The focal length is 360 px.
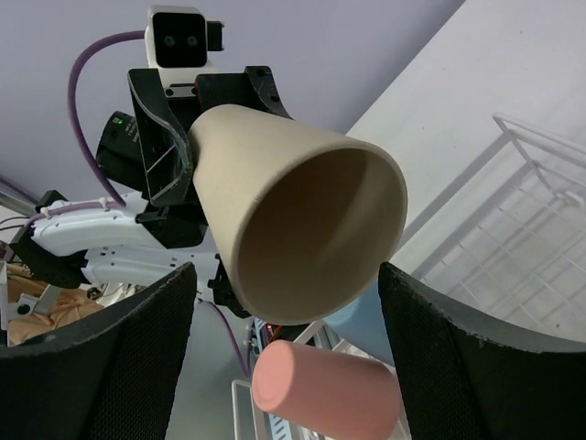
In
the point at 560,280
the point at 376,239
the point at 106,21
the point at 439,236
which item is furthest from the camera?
the point at 106,21

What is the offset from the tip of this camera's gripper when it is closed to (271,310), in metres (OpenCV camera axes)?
(-0.007, 0.017, 0.003)

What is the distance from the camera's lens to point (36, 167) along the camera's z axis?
71.0 cm

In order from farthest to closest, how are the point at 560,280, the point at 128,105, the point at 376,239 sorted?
the point at 128,105 > the point at 560,280 > the point at 376,239

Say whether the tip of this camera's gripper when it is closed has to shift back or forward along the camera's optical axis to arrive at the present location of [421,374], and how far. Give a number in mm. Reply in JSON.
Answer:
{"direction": "back", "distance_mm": 49}

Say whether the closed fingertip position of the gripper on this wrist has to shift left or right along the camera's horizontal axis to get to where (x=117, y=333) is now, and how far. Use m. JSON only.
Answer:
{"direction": "left", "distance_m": 0.038}

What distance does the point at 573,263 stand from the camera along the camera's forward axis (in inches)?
12.97

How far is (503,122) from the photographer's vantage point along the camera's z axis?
0.309 meters

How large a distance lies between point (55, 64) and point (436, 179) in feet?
2.188

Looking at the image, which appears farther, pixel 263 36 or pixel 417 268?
pixel 263 36

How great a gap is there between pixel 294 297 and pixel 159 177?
0.452 feet

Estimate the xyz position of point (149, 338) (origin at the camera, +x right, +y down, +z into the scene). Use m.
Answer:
(-0.039, 0.032, 0.098)

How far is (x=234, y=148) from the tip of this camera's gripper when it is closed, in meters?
0.057

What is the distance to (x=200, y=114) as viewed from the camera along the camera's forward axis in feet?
0.947

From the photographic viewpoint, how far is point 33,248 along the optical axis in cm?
45.7

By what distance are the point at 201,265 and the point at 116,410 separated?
1.511 ft

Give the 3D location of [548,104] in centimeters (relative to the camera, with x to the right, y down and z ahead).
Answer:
(31.4, -14.2, 43.1)

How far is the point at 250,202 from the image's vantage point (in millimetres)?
121

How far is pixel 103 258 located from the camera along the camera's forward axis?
1.649 ft

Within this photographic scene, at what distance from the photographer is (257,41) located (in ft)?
2.206

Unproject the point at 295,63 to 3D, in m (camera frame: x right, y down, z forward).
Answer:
(0.008, -0.312, 0.708)

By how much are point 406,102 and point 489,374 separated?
0.662 m

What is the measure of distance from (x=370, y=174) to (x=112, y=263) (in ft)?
1.510

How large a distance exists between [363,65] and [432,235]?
1.436ft

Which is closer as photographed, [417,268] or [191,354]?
[417,268]

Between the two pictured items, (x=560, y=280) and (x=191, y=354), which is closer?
(x=560, y=280)

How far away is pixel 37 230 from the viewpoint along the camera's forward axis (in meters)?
0.449
